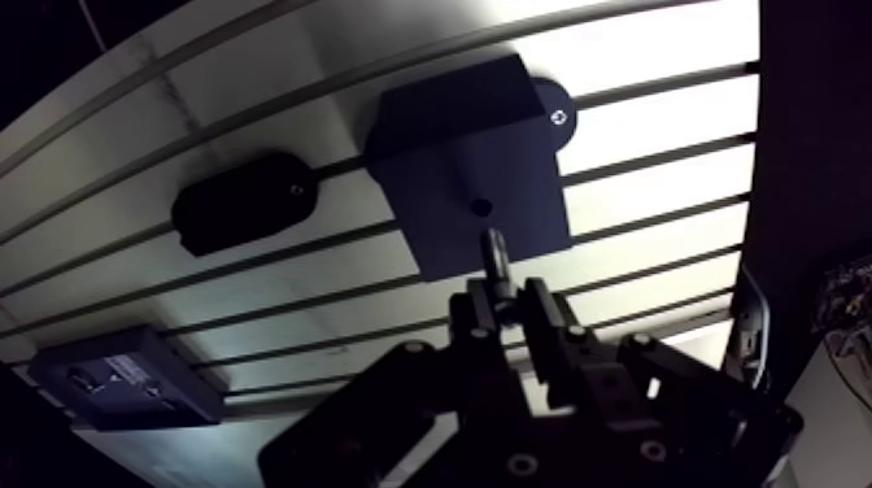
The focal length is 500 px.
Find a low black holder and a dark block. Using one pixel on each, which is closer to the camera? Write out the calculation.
Low black holder: pixel (245, 201), depth ≈ 28.2 cm
Dark block: pixel (448, 142), depth ≈ 19.5 cm
Depths: 19.5 < 28.2
Answer: dark block
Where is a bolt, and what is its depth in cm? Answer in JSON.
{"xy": [496, 264], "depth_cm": 19.1}
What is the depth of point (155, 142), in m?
0.267
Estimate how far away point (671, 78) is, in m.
0.247
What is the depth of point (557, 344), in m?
0.135
